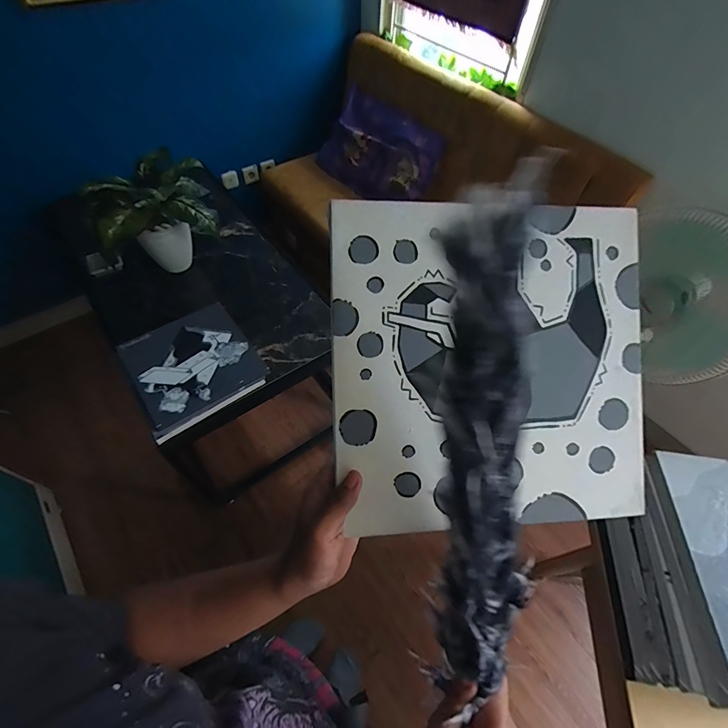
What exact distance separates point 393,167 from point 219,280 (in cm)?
93.0

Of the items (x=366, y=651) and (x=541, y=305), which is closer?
(x=541, y=305)

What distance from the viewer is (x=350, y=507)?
0.322 m

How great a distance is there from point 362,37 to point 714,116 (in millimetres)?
1398

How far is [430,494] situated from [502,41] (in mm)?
1666

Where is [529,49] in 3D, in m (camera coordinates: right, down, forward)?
(0.579, -1.103, 1.334)

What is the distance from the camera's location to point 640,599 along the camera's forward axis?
561 millimetres

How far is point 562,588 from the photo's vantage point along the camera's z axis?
4.285ft

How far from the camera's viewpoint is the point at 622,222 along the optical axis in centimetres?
37.1

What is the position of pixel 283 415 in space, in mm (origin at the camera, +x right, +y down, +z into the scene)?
(-338, 218, 1605)

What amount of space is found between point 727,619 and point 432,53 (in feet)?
6.764

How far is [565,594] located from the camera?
128.8 centimetres

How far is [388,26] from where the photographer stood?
1.690 meters

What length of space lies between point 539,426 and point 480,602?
15.9cm

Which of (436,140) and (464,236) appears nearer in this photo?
(464,236)

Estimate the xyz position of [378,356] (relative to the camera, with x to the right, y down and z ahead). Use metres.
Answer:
(0.013, -0.006, 0.340)

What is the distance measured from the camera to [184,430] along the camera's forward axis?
982 mm

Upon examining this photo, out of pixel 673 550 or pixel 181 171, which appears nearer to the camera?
pixel 673 550

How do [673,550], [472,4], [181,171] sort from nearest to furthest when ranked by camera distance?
1. [673,550]
2. [181,171]
3. [472,4]

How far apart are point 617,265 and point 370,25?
217.8 centimetres

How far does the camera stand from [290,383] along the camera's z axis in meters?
1.112

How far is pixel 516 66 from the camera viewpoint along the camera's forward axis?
136.8 cm

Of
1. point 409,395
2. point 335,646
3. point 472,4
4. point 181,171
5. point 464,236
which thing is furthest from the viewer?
point 472,4
